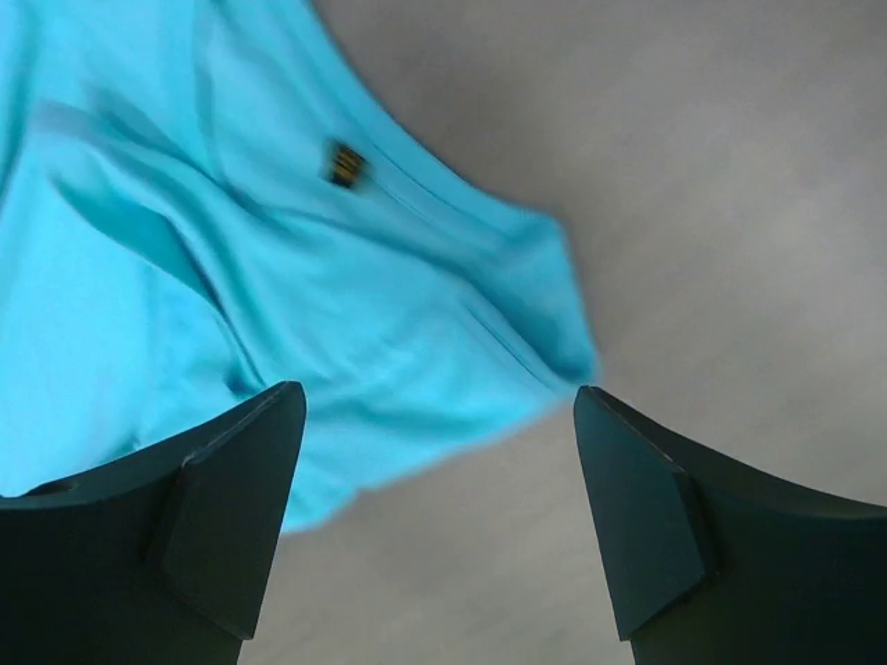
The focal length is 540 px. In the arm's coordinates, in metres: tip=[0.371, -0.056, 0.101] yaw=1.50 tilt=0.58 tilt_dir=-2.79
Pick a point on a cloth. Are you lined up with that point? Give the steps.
Cloth: at (189, 266)
Spot straight below the gripper: (490, 308)
Offset right in the image ≈ -0.142 m
Offset up in the image ≈ 0.009 m
Image right, in the arm's axes = (cos(yaw), sin(yaw)) = (cos(1.50), sin(1.50)) = (0.071, 0.997)
Image up, in the arm's axes = (-sin(yaw), cos(yaw)) = (-0.997, 0.071)
Move = offset right · image right + offset up · image up = -0.142 · (0.071, 0.997) + 0.009 · (-0.997, 0.071) = (-0.019, -0.141) m
New position = tip + move = (0.371, -0.056) + (-0.019, -0.141) = (0.352, -0.197) m
Length of the move = √((-0.019)² + (-0.141)²) = 0.142 m
Lined up (within 0.02 m)? 0.142 ≥ 0.02, so no
